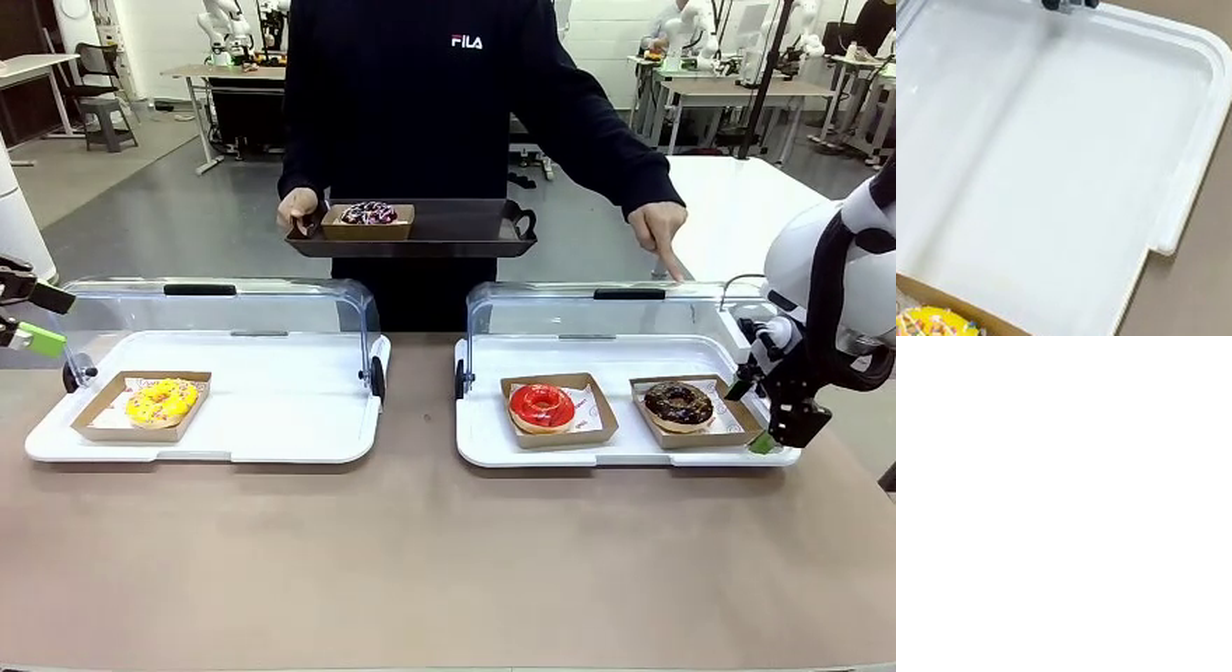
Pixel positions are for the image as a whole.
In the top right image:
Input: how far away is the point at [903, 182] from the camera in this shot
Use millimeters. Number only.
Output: 470
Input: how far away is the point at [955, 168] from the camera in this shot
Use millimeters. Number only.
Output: 468
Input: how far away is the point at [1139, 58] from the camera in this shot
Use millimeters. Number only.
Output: 485
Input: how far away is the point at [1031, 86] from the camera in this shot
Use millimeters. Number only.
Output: 491
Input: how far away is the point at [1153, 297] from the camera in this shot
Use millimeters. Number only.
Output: 404
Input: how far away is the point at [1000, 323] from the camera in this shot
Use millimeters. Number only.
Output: 379
